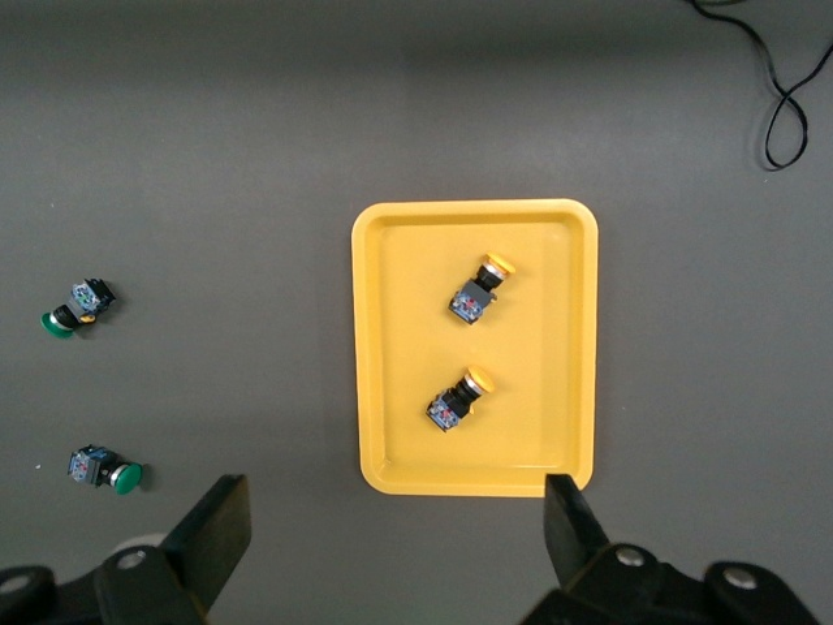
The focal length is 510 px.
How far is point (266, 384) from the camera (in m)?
0.617
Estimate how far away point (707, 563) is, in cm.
59.1
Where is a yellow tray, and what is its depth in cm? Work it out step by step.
Location: (418, 250)
Endpoints: (475, 201), (475, 495)
Size in the image = 495 − 201 = 294 px
True size ≈ 33.1 cm
Distance from the camera = focal length × true size / size in the image = 510 × 33.1 / 294 = 57.4 cm
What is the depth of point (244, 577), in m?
0.653
